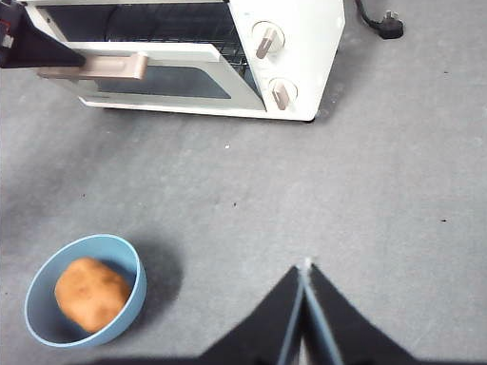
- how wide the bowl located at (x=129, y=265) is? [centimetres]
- 11.9 centimetres
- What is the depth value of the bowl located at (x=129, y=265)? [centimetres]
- 47.5 centimetres
